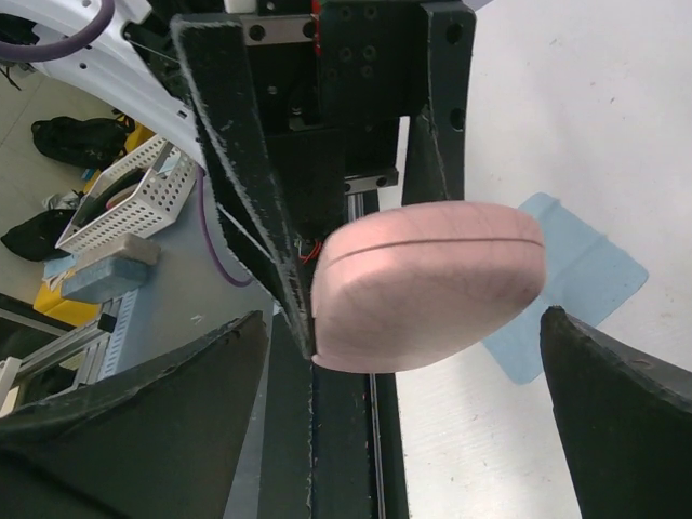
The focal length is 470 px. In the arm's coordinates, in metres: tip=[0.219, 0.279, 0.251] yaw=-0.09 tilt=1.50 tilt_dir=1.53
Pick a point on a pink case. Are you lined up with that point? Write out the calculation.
Pink case: at (433, 269)
Spot straight below the gripper: (402, 319)
Error right in the image ≈ 0.029 m
Error up in the image ≈ -0.011 m, after correcting for the viewing angle (in raw pixels, the point is above the landing spot)
Image right, in the arm's axes = (cos(yaw), sin(yaw)) = (cos(-0.09), sin(-0.09)) = (0.996, -0.090)
Image up, in the arm's axes = (-sin(yaw), cos(yaw)) = (0.090, 0.996)
Move = error right * image right + error up * image up = 0.029 * (0.996, -0.090) + (-0.011) * (0.090, 0.996) = (0.028, -0.014) m
Goal = tip + move = (0.219, 0.279) + (0.028, -0.014) = (0.247, 0.265) m
Distance to move = sqrt(0.028^2 + (-0.014)^2) = 0.031 m
Lined up (within 0.02 m)? 0.031 >= 0.02, so no
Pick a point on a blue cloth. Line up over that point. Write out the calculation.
Blue cloth: at (598, 276)
Spot straight below the gripper: (402, 319)
Error right in the image ≈ 0.039 m
Error up in the image ≈ 0.135 m
Image right, in the arm's axes = (cos(yaw), sin(yaw)) = (cos(-0.09), sin(-0.09)) = (0.996, -0.090)
Image up, in the arm's axes = (-sin(yaw), cos(yaw)) = (0.090, 0.996)
Move = error right * image right + error up * image up = 0.039 * (0.996, -0.090) + 0.135 * (0.090, 0.996) = (0.051, 0.131) m
Goal = tip + move = (0.219, 0.279) + (0.051, 0.131) = (0.270, 0.410) m
Distance to move = sqrt(0.051^2 + 0.131^2) = 0.141 m
Lined up to begin with (within 0.02 m)? 0.141 >= 0.02, so no
